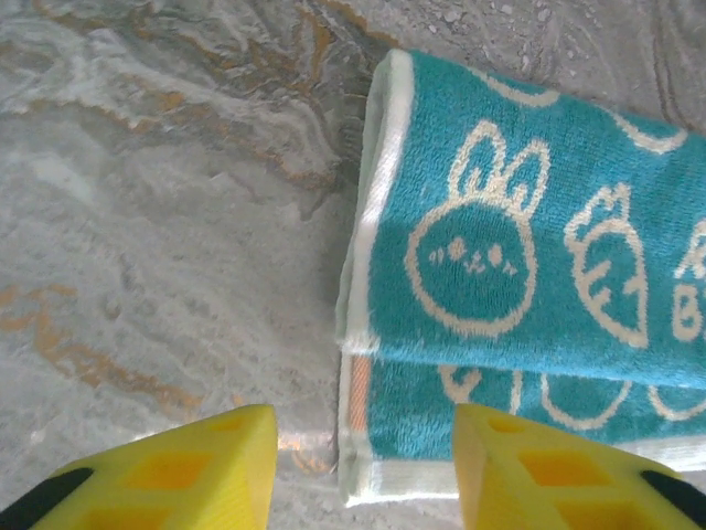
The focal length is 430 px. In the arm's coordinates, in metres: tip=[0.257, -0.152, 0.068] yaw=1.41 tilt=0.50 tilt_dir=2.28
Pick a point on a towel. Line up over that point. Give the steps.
Towel: pixel (523, 275)
Going straight down, the gripper lands at: (309, 359)
Gap right in the image: about 0.070 m
Gap up in the image: about 0.029 m
Image right, in the arm's axes = (cos(yaw), sin(yaw)) = (cos(1.41), sin(1.41)) = (0.160, 0.987)
Image up, in the arm's axes = (-sin(yaw), cos(yaw)) = (-0.987, 0.160)
Move = gap right * image right + gap up * image up = 0.070 * (0.160, 0.987) + 0.029 * (-0.987, 0.160) = (-0.017, 0.074) m
Goal = tip + move = (0.257, -0.152) + (-0.017, 0.074) = (0.240, -0.078) m
Length of the move = sqrt((-0.017)^2 + 0.074^2) = 0.076 m
Lined up before the move (within 0.02 m)? 0.076 >= 0.02, so no
